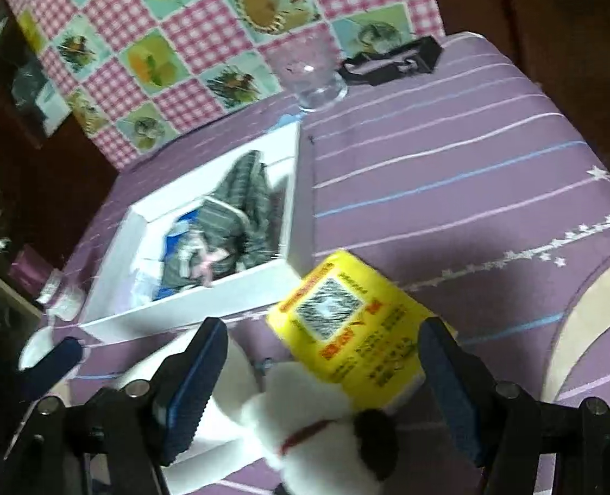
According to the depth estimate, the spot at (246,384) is 18.4 cm from the camera.
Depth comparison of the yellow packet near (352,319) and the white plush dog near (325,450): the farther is the yellow packet.
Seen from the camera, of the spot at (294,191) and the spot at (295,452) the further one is the spot at (294,191).
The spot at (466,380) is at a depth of 7.5 cm.
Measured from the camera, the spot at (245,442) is 17.3 cm away.
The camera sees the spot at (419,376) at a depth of 14.7 cm.
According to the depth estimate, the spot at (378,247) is 23.3 cm from the camera.
